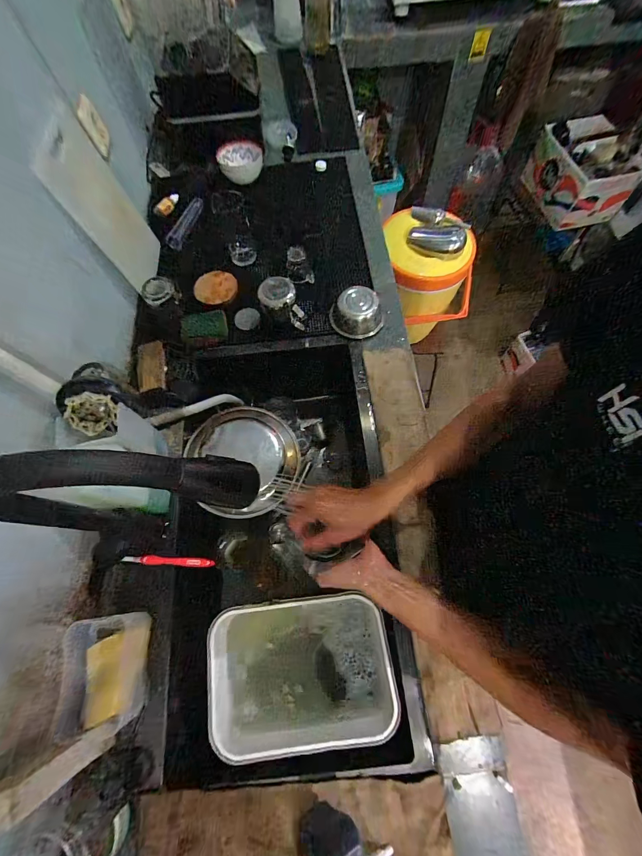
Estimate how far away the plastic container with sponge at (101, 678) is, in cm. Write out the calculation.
Edge pixels: (147, 613), (54, 741)
Actual size ≈ 22.8 cm
Apparent size = √((147 - 54)² + (741 - 613)²) = 158 px
Focal length ≈ 340 px
Depth = focal length × actual size / apparent size = 340 × 22.8 / 158 = 49.1 cm
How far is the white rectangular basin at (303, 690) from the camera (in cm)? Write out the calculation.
Edge pixels: (206, 679), (395, 679)
Actual size ≈ 30.5 cm
Apparent size = 395 - 206 = 189 px
Depth = focal length × actual size / apparent size = 340 × 30.5 / 189 = 54.9 cm
